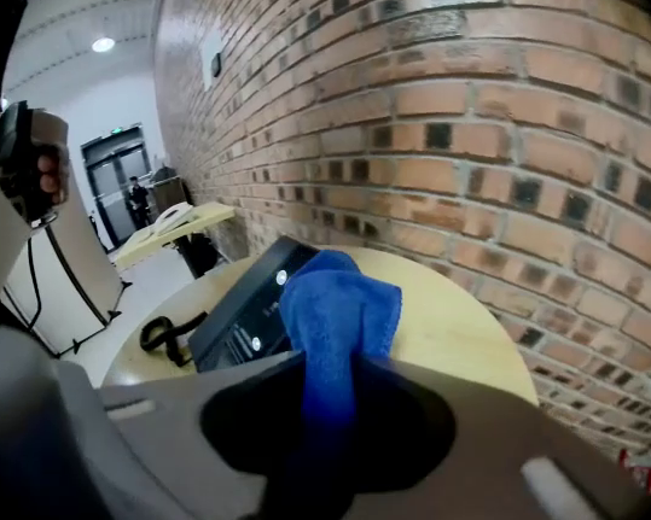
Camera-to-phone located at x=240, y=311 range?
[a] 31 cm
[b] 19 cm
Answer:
[b] 19 cm
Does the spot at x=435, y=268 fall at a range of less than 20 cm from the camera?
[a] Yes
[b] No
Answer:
[b] No
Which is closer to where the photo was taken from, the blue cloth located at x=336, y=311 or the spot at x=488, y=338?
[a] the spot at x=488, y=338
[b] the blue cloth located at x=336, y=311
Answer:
[b] the blue cloth located at x=336, y=311
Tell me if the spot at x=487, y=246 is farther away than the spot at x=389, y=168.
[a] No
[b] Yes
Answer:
[a] No
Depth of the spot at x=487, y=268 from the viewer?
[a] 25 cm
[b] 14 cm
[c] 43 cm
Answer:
[a] 25 cm
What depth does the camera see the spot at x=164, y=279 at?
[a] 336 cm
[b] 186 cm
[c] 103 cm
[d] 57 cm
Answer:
[b] 186 cm
